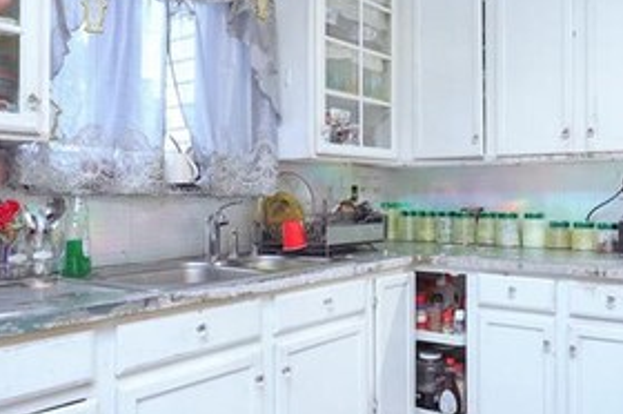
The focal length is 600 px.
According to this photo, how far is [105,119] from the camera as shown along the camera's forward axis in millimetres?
2256

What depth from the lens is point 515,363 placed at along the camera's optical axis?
2.35 metres

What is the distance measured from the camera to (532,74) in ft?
8.42

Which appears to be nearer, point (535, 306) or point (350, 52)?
point (535, 306)

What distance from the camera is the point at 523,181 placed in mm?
2924

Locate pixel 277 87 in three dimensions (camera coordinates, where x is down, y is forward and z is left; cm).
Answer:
(-53, 274, 12)

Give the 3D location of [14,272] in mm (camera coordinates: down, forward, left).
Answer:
(201, 2119, 883)

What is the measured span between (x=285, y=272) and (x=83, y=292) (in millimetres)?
611

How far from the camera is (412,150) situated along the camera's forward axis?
302 centimetres

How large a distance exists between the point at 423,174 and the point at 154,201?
1492 mm

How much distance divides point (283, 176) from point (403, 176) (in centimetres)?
78

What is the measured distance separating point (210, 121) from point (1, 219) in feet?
2.73

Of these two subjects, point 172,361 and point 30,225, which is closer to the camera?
point 172,361

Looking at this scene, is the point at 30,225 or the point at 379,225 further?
the point at 379,225

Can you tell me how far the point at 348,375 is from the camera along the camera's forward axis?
7.79 ft

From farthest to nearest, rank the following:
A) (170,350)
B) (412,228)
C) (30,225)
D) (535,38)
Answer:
(412,228) → (535,38) → (30,225) → (170,350)

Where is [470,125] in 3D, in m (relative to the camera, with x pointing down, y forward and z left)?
(-0.40, 2.79, -0.78)

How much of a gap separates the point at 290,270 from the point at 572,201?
147 cm

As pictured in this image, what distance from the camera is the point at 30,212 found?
2187 mm

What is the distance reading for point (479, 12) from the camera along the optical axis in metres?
2.73

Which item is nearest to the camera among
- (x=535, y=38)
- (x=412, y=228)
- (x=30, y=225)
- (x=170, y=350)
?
(x=170, y=350)

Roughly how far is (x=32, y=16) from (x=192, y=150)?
2.52 feet

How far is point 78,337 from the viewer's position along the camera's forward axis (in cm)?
164
